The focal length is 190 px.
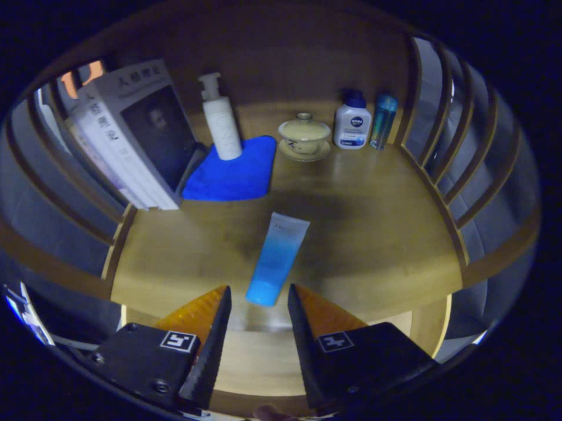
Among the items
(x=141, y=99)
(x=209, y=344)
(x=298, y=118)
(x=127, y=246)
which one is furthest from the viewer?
(x=298, y=118)

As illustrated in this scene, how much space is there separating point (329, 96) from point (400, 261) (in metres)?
0.293

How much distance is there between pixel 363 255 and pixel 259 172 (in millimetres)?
179

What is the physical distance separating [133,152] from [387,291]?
0.327 meters

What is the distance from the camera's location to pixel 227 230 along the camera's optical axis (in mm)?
214

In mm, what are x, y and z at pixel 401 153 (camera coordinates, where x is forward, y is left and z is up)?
(304, -247, 131)

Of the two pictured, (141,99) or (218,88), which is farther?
(218,88)

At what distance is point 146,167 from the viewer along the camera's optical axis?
0.175 metres

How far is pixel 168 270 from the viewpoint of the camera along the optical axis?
0.181m

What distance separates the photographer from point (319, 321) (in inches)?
3.41

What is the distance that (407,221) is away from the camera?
210mm

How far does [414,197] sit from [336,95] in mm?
222

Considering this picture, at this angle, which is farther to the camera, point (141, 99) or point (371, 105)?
point (371, 105)

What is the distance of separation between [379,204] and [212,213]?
221 millimetres

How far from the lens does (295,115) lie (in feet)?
0.921

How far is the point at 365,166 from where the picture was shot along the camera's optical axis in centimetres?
27.8

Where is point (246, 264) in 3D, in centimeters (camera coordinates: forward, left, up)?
(18.7, 3.6, -6.5)

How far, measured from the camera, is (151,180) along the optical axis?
19.4cm

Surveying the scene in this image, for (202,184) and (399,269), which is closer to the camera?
(399,269)

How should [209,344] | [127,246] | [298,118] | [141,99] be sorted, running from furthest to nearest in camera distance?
[298,118] > [127,246] > [141,99] > [209,344]

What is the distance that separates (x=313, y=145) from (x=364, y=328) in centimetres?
26.6

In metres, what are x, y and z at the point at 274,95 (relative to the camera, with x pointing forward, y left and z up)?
(0.245, 0.005, 0.211)

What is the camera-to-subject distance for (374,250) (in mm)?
190
